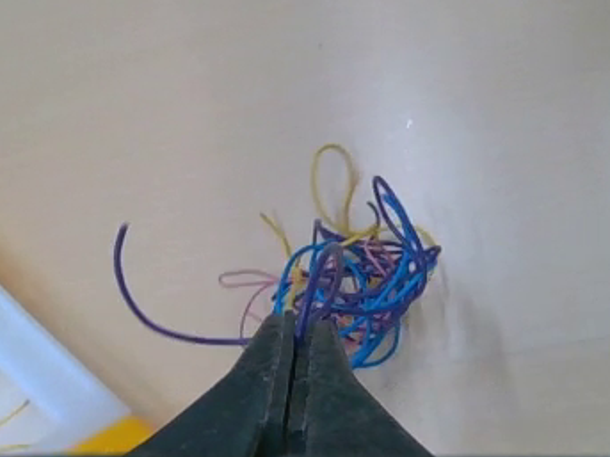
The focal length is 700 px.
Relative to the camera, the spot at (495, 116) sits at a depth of 320 mm.
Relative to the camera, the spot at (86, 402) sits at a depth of 311 mm.
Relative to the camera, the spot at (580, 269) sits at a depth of 288 mm.
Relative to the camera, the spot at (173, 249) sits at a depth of 360 mm.
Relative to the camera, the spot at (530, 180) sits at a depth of 306 mm.
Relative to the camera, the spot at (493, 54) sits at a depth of 328 mm.
